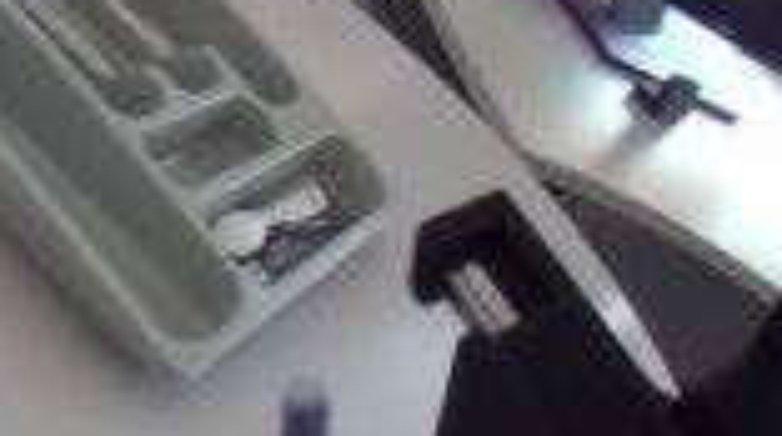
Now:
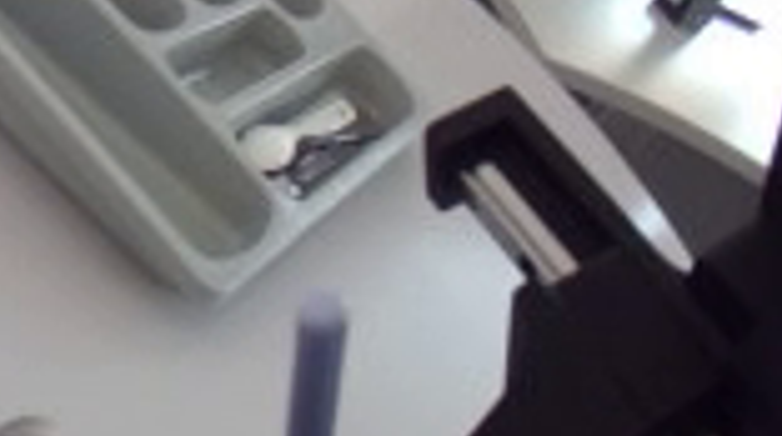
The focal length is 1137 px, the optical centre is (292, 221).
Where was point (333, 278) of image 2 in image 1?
[300, 362]
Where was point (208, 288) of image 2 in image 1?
[174, 368]
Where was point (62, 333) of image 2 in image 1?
[34, 409]
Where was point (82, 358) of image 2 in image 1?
[52, 434]
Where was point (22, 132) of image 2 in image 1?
[2, 212]
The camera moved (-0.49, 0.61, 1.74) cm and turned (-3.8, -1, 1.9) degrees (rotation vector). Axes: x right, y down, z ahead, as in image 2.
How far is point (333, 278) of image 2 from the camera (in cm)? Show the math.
Same point in image 1: (300, 362)
Lens distortion: small
Without the rotation = (300, 362) rotated by (3.8, 1, -1.9) degrees = (323, 285)
Parallax in x = 323 - 333 = -10 px
Pixels from centre = 323 - 292 = 31 px
Depth = (focal length · move right - pixels from centre · move ahead) / parallax = (1137 · (-0.49) - 31 · 1.74) / (-10) = (-557.13 - 53.94) / (-10) = -611.07 / (-10) = 61.1 cm
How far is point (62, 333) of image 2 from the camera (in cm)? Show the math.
Same point in image 1: (34, 409)
Lens distortion: small
Without the rotation = (34, 409) rotated by (3.8, 1, -1.9) degrees = (62, 340)
Parallax in y = 340 - 333 = 7 px, too small to triangulate
Depth by eye ≈ 48.2 cm
